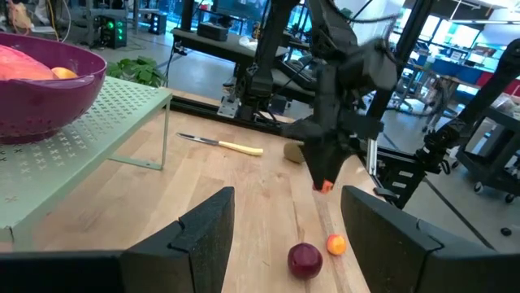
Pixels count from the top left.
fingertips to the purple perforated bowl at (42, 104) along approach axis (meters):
0.100
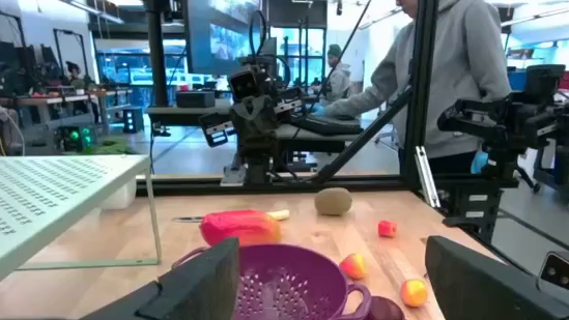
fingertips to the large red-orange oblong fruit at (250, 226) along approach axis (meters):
0.347
